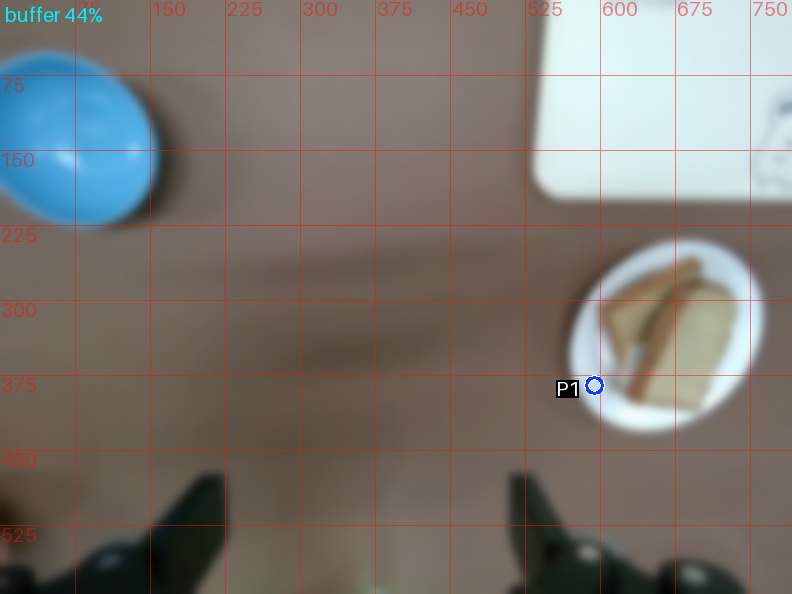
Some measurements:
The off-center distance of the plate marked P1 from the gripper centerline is twenty-three centimetres to the right.
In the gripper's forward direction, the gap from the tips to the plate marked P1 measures thirty-seven centimetres.
